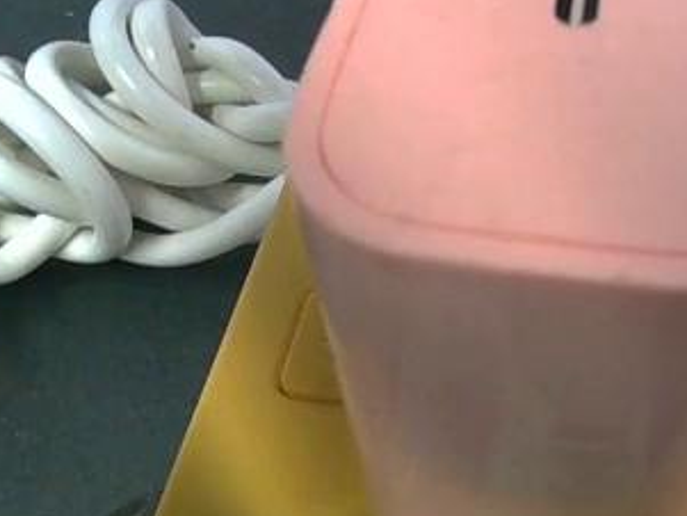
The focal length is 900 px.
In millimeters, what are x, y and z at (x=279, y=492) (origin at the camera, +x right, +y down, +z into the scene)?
(-5, 20, 79)

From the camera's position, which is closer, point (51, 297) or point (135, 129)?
point (135, 129)

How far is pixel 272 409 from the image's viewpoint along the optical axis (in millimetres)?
84

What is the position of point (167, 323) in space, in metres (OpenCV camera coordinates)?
(-0.037, 0.014, 0.197)

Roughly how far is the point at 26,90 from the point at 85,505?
77 mm

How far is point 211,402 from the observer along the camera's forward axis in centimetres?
8.6

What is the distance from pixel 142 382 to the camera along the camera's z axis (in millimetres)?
189

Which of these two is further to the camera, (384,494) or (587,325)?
(384,494)

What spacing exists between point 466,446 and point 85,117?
13.2cm

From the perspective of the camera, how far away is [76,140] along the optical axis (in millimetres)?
170

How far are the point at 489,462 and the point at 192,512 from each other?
3.2cm

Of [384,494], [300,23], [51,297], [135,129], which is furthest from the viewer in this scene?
[300,23]

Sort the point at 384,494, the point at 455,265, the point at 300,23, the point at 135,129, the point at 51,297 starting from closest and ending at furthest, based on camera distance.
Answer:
the point at 455,265, the point at 384,494, the point at 135,129, the point at 51,297, the point at 300,23

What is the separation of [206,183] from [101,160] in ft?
0.065

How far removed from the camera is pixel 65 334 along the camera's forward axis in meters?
0.197

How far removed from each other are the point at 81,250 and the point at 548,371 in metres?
0.152

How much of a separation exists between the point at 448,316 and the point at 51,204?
14.6 cm

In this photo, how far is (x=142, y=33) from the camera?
0.173m

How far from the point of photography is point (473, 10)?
54 millimetres

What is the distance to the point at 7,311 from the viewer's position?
0.664 ft

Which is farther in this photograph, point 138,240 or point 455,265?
point 138,240

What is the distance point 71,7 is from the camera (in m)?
0.266

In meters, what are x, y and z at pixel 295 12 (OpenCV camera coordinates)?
(-0.013, -0.070, 0.259)
